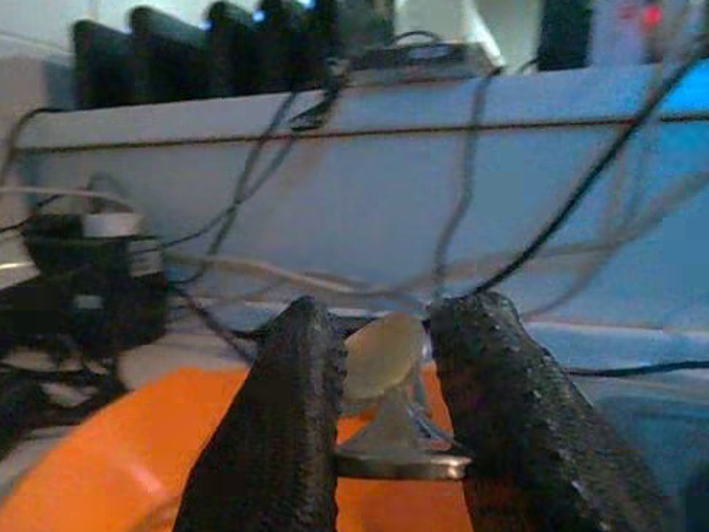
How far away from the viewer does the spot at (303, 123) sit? 42.0 cm.
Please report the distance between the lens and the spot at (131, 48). 65.6 cm.
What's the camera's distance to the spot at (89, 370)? 45.8 cm.
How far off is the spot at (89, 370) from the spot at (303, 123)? 25.8 cm.
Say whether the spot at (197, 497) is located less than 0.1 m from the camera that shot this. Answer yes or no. Yes.
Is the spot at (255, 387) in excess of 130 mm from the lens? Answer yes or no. No.
